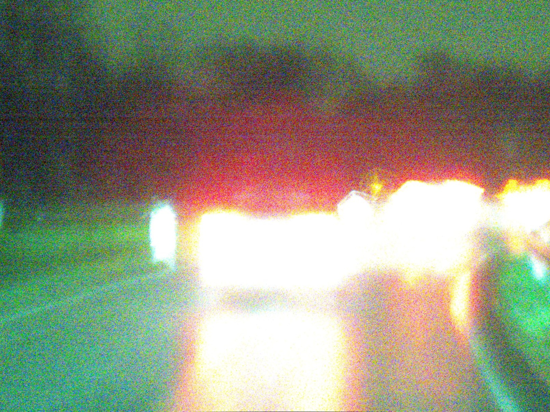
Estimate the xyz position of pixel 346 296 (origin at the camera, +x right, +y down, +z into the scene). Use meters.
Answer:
(0.89, 1.12, 14.69)

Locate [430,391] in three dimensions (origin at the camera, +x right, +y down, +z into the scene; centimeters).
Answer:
(120, 142, 908)

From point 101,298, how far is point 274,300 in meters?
3.05

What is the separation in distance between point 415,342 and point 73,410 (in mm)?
4582

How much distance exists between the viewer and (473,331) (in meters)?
12.9

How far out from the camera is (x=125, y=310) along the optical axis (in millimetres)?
14292

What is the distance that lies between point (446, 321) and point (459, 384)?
409 centimetres

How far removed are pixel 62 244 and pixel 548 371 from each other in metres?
25.0

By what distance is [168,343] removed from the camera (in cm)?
1126

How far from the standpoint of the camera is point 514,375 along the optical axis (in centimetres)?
959

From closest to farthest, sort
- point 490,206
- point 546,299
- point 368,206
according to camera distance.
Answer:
point 546,299 < point 490,206 < point 368,206

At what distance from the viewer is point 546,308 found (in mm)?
14186

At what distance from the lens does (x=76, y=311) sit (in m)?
14.3

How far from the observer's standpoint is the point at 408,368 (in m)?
10.1

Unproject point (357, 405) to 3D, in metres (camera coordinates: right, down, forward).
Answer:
(0.59, 1.42, 8.41)

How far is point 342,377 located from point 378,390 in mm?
552

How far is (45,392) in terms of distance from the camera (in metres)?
8.48

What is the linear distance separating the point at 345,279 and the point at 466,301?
2.36 meters

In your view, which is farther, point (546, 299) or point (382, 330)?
point (546, 299)

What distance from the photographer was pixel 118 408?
8.15 metres

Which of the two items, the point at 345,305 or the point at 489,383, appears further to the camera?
the point at 345,305

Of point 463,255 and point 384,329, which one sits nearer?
point 384,329

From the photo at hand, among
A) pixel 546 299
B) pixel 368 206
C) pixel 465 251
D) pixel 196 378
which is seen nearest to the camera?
pixel 196 378
